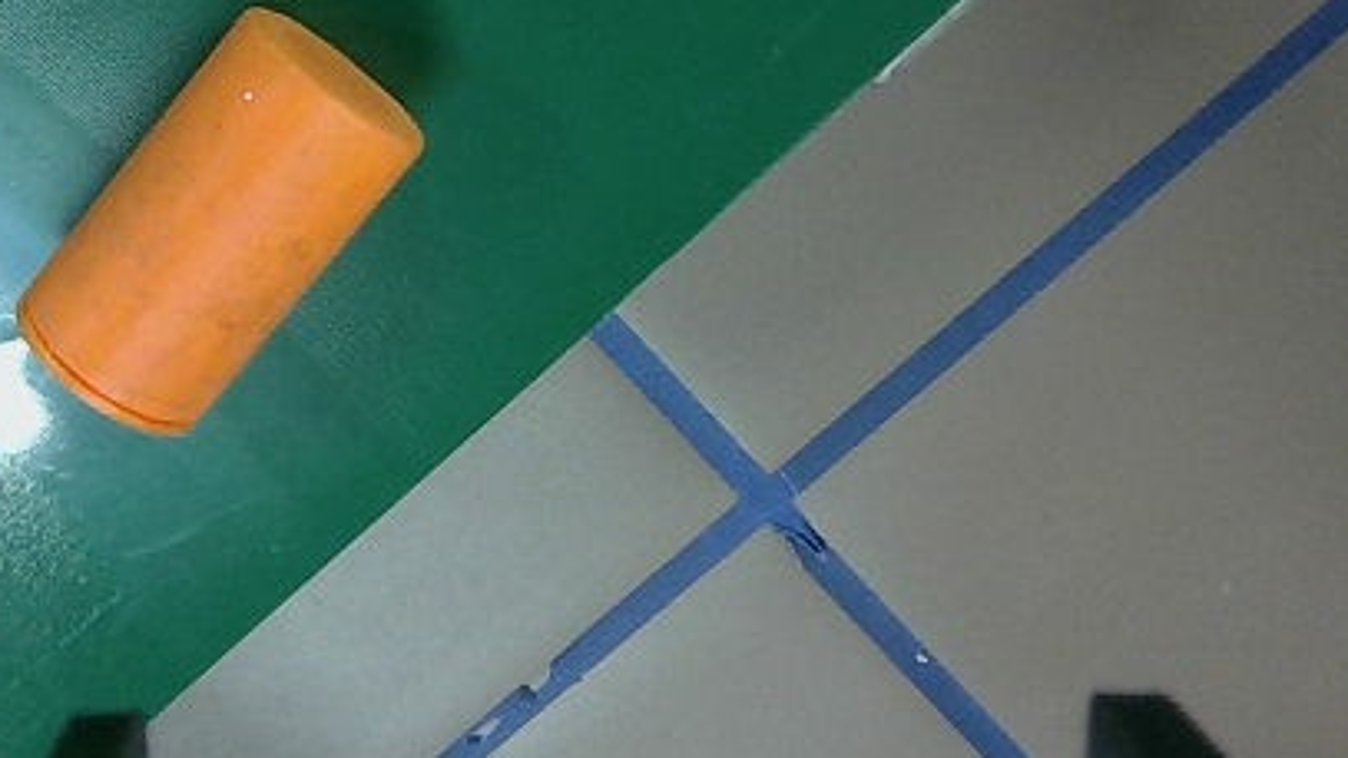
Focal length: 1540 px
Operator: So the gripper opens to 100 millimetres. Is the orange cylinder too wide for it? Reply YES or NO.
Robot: NO
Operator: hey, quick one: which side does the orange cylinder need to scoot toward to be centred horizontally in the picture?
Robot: right
